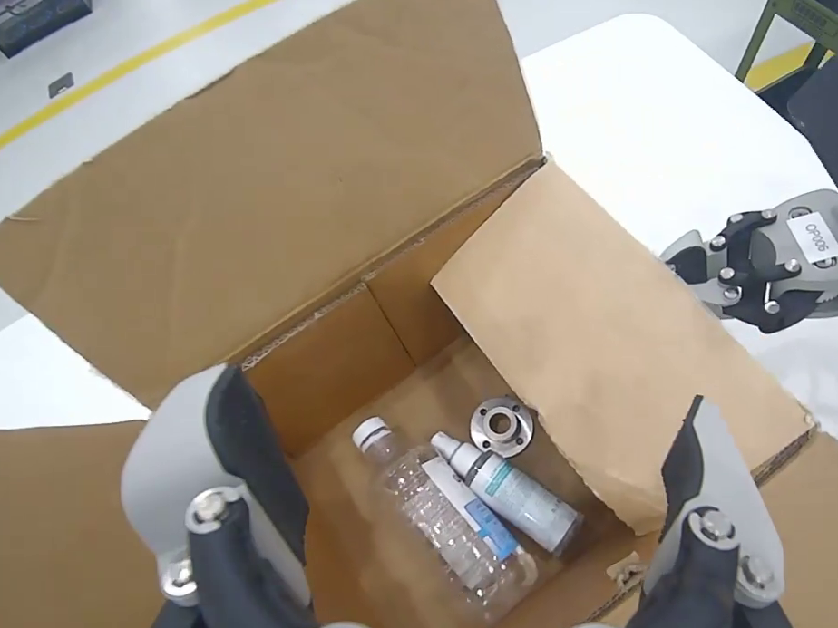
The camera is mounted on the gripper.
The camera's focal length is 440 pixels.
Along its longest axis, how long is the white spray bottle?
0.133 m end to end.
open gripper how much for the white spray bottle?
The white spray bottle: about 0.036 m.
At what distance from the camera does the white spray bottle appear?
About 0.328 m from the camera.
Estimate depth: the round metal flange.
Estimated at 0.367 m.
